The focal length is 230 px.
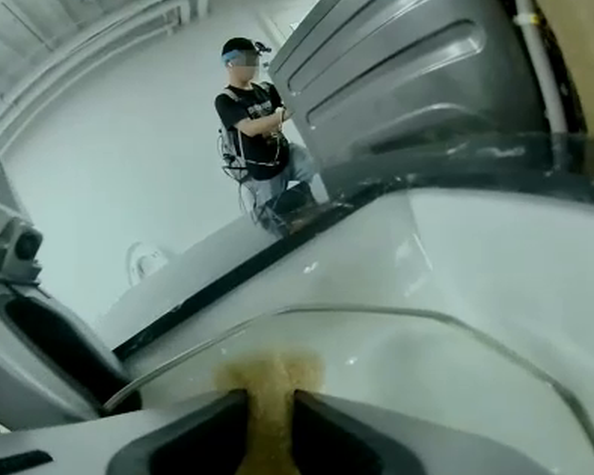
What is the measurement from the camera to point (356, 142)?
0.49m

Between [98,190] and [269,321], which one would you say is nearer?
[269,321]

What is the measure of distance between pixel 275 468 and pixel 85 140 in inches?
97.47

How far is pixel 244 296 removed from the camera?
0.540ft

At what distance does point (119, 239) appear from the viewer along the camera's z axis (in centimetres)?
165.1

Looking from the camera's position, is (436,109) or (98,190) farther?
(98,190)

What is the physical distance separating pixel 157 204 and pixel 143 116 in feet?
2.52

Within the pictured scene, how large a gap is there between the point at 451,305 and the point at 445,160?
4.79 inches

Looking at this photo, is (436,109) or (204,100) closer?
(436,109)

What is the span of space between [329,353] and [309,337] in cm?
2.0

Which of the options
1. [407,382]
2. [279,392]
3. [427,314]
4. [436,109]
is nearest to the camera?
[279,392]

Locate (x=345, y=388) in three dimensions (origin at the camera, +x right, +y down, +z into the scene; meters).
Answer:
(0.039, 0.110, 0.146)

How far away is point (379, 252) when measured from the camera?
0.20 metres

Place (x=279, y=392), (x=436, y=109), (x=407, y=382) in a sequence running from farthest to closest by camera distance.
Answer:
(x=436, y=109) > (x=407, y=382) > (x=279, y=392)

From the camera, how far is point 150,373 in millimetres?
137

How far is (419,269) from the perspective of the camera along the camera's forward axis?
0.20m

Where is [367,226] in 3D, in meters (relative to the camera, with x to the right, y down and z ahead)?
(0.060, -0.010, 0.195)

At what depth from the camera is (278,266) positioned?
0.17 meters

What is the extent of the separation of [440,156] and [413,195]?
0.05 m

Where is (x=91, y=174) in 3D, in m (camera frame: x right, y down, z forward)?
(-1.723, -0.633, 1.523)

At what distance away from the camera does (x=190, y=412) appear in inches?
2.50

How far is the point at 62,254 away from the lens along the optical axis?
4.805 ft

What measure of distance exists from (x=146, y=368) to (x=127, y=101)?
2.32 m
